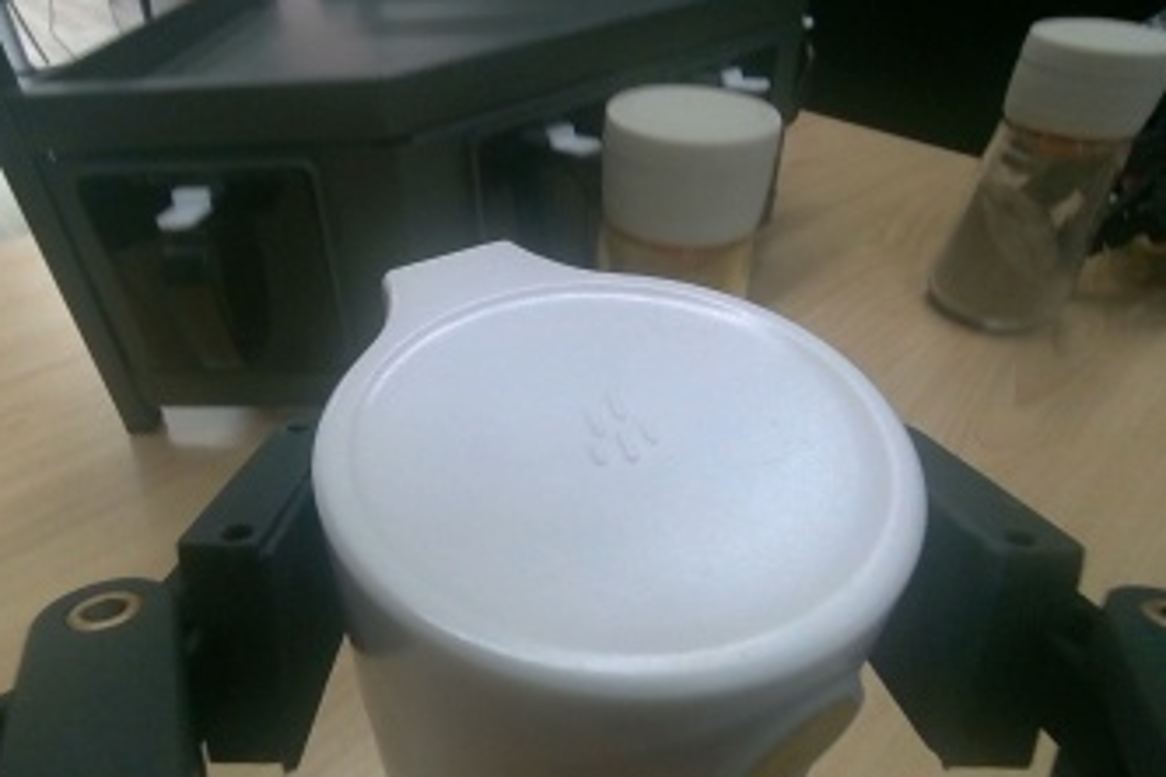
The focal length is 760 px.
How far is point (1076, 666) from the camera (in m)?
0.066
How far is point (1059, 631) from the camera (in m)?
0.069
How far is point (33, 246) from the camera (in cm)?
44.5
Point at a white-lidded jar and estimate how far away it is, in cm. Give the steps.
Location: (621, 491)
Endpoints: (330, 537), (919, 537)
Span in pixels = 919 - 330 = 589 px
Physical span ≈ 5.2 cm
Distance from the camera = focal length × physical span / span in pixels = 760 × 5.2 / 589 = 6.7 cm
